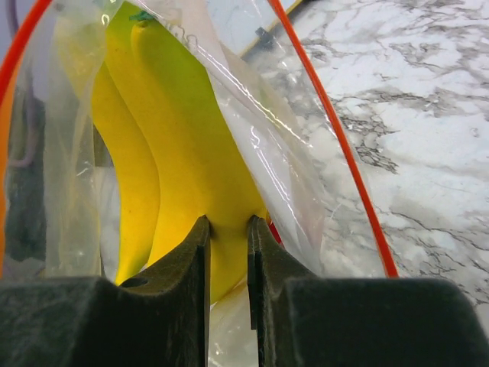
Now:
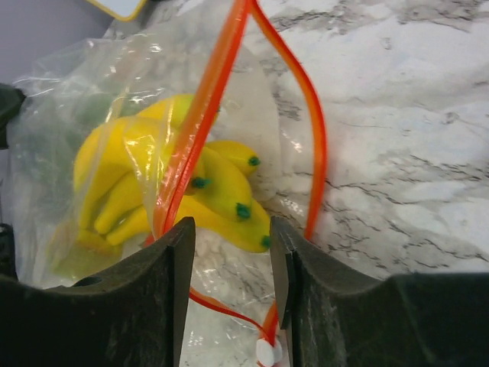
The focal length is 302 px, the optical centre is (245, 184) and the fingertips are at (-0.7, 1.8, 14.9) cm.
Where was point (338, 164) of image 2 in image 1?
[429, 212]
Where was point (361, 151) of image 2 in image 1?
[450, 206]
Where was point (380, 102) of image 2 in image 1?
[468, 173]
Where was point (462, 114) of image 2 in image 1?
out of view
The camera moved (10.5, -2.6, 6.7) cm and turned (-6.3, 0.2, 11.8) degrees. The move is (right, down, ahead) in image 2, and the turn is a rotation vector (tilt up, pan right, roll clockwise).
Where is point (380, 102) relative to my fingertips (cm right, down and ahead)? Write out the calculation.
Same point in image 1: (468, 173)
Lens distortion: small
Without the rotation = (468, 173) rotated by (6.3, -0.2, -11.8) degrees = (460, 94)
Parallax in x = 460 - 380 = 80 px
Pixels from centre = 460 - 245 = 215 px
Depth = (focal length * move right - pixels from centre * move ahead) / parallax = (302 * 10.5 - 215 * 6.7) / 80 = (3171 - 1440.5) / 80 = 1730.5 / 80 = 21.6 cm
Right of the camera ≈ 9.8 cm
Down from the camera ≈ -6.0 cm
Offset = (right, down, depth) - fingertips = (9.8, -6.0, 21.6) - (-0.7, 1.8, 14.9) = (10.5, -7.8, 6.7) cm
Between the fingers? no
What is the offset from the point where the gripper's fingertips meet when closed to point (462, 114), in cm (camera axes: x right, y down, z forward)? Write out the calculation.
Same point in image 1: out of view, so can't triangulate
Depth by eye ≈ 17.4 cm
Right of the camera ≈ 12.7 cm
Down from the camera ≈ -4.1 cm
Offset = (right, down, depth) - fingertips = (12.7, -4.1, 17.4) - (-0.7, 1.8, 14.9) = (13.4, -5.9, 2.5) cm
Between the fingers? no
